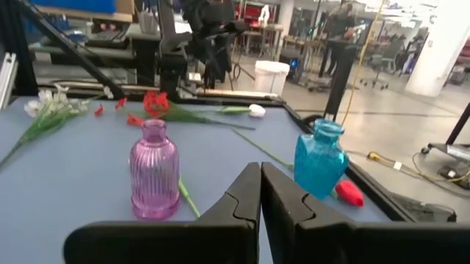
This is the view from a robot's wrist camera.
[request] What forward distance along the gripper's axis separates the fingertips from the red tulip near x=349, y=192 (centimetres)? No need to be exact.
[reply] 23 centimetres
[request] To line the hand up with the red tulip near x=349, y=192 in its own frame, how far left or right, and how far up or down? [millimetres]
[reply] 170 millimetres right / 172 millimetres down
